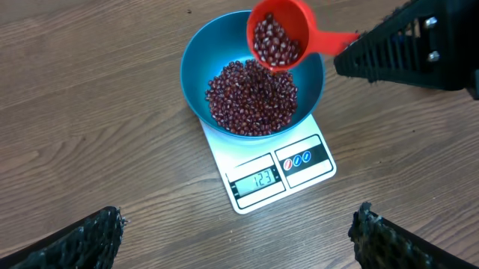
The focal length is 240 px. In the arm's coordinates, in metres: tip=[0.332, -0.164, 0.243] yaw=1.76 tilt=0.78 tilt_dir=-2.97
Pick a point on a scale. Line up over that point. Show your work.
Scale: at (224, 152)
Spot straight below the gripper: (237, 217)
Offset right in the picture ≈ -0.018 m
Offset up in the picture ≈ 0.085 m
Picture right, in the arm's axes = (cos(yaw), sin(yaw)) = (cos(1.76), sin(1.76)) = (-0.188, 0.982)
Picture up, in the arm's axes = (-sin(yaw), cos(yaw)) = (-0.982, -0.188)
Move = offset right × picture right + offset up × picture up = -0.018 × (-0.188, 0.982) + 0.085 × (-0.982, -0.188) = (-0.080, -0.034) m
New position = tip + move = (0.332, -0.164) + (-0.080, -0.034) = (0.252, -0.198) m
Length of the move = √((-0.080)² + (-0.034)²) = 0.087 m
Lined up already (within 0.02 m)? 0.087 ≥ 0.02, so no
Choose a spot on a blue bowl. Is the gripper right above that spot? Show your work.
Blue bowl: at (196, 67)
Spot straight below the gripper: (237, 217)
Offset right in the picture ≈ -0.053 m
Offset up in the picture ≈ 0.181 m
Picture right, in the arm's axes = (cos(yaw), sin(yaw)) = (cos(1.76), sin(1.76)) = (-0.188, 0.982)
Picture up, in the arm's axes = (-sin(yaw), cos(yaw)) = (-0.982, -0.188)
Move = offset right × picture right + offset up × picture up = -0.053 × (-0.188, 0.982) + 0.181 × (-0.982, -0.188) = (-0.168, -0.086) m
New position = tip + move = (0.332, -0.164) + (-0.168, -0.086) = (0.164, -0.250) m
Length of the move = √((-0.168)² + (-0.086)²) = 0.189 m
Lined up (within 0.02 m)? 0.189 ≥ 0.02, so no
